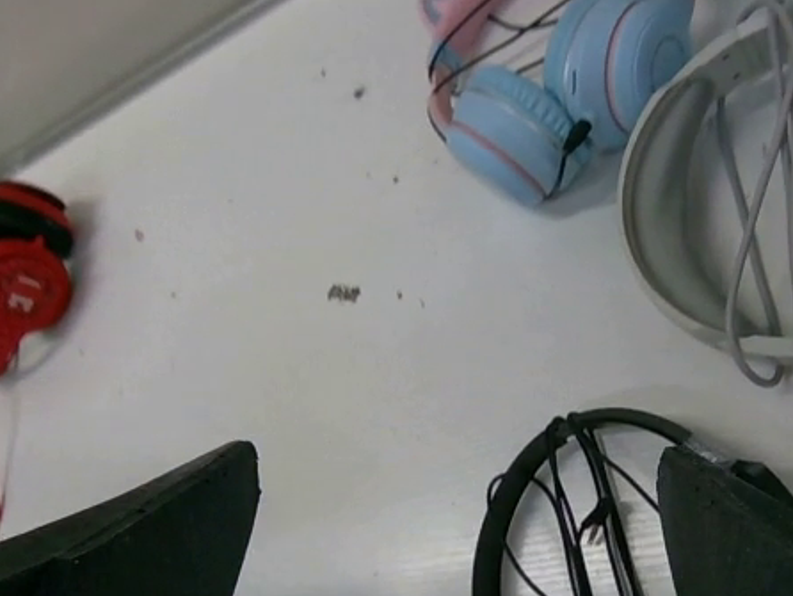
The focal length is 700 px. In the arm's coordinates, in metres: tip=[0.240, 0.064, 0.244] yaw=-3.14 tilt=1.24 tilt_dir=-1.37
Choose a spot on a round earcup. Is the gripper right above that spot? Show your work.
Round earcup: pixel (511, 128)
Spot straight below the gripper: (706, 541)
Gap right in the picture: about -0.065 m
Gap up in the picture: about 0.210 m
Picture right, in the arm's axes = (cos(yaw), sin(yaw)) = (cos(-3.14), sin(-3.14)) = (-1.000, -0.002)
Picture up, in the arm's axes = (-sin(yaw), cos(yaw)) = (0.002, -1.000)
Move = gap right * picture right + gap up * picture up = -0.065 * (-1.000, -0.002) + 0.210 * (0.002, -1.000) = (0.065, -0.210) m
Goal = tip + move = (0.240, 0.064) + (0.065, -0.210) = (0.305, -0.146) m
Length of the move = sqrt(0.065^2 + (-0.210)^2) = 0.220 m
Lined up (within 0.02 m)? 0.220 >= 0.02, so no
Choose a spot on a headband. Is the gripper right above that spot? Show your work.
Headband: pixel (459, 8)
Spot straight below the gripper: (706, 541)
Gap right in the picture: about -0.125 m
Gap up in the picture: about 0.359 m
Picture right, in the arm's axes = (cos(yaw), sin(yaw)) = (cos(-3.14), sin(-3.14)) = (-1.000, -0.002)
Picture up, in the arm's axes = (-sin(yaw), cos(yaw)) = (0.002, -1.000)
Move = gap right * picture right + gap up * picture up = -0.125 * (-1.000, -0.002) + 0.359 * (0.002, -1.000) = (0.126, -0.359) m
Goal = tip + move = (0.240, 0.064) + (0.126, -0.359) = (0.366, -0.295) m
Length of the move = sqrt(0.126^2 + (-0.359)^2) = 0.380 m
Lined up (within 0.02 m)? 0.380 >= 0.02, so no
